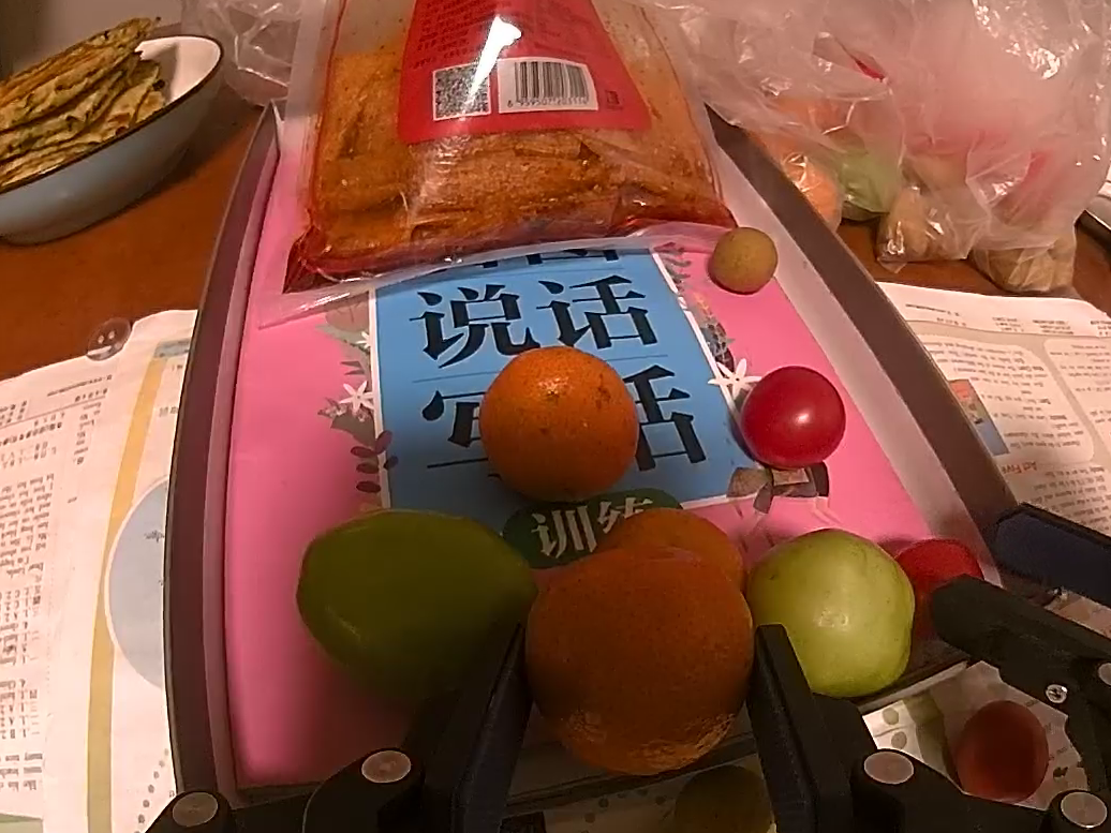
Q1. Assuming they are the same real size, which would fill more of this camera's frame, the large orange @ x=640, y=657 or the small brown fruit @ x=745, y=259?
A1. The large orange.

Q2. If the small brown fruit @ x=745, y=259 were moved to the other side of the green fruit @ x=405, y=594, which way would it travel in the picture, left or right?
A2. Left.

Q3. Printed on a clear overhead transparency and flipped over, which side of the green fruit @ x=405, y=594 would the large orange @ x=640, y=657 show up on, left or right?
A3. Left.

